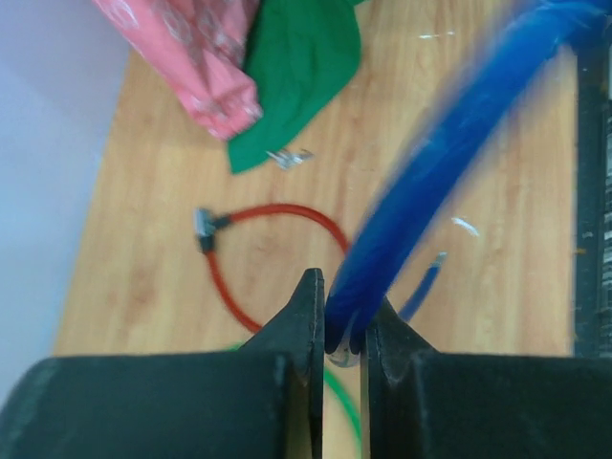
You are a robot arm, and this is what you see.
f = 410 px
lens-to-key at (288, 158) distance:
0.570m
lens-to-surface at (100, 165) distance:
0.720m
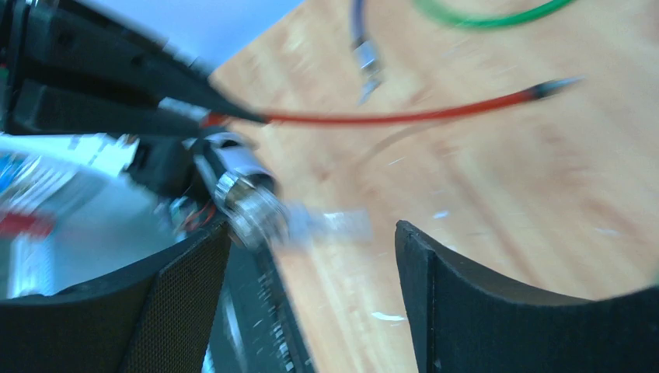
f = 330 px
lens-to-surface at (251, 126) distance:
0.581m
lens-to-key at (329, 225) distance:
0.459m
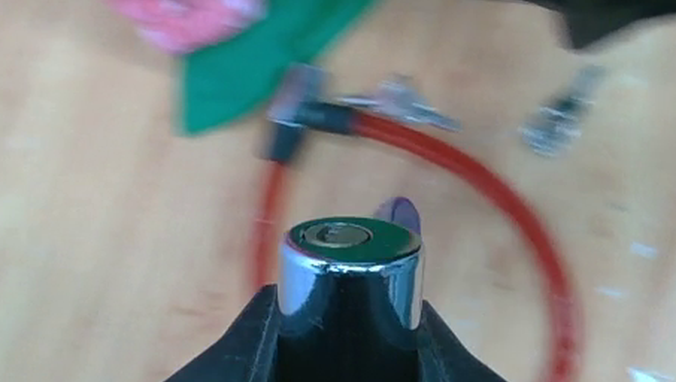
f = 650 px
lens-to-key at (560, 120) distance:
0.346m
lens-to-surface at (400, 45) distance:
0.394m
